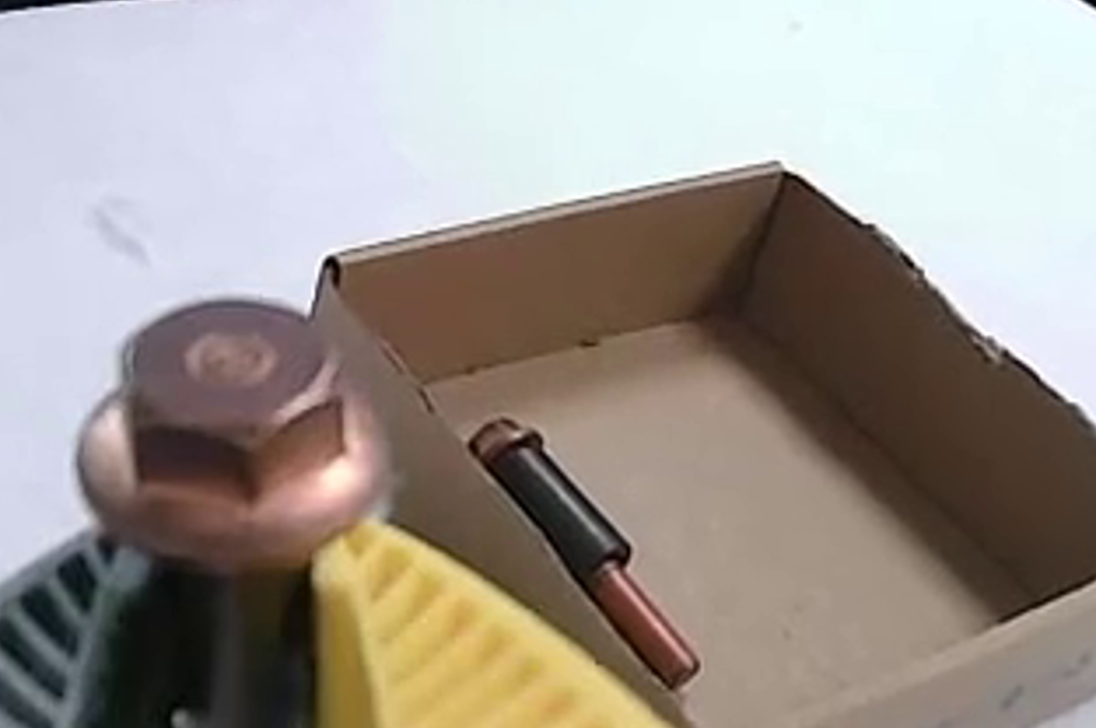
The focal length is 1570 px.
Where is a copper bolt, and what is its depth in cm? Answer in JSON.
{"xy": [232, 453], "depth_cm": 11.9}
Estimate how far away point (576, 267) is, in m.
0.496
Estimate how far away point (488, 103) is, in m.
0.624
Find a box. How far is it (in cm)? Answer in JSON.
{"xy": [912, 558], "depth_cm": 47.7}
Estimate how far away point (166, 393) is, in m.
0.122
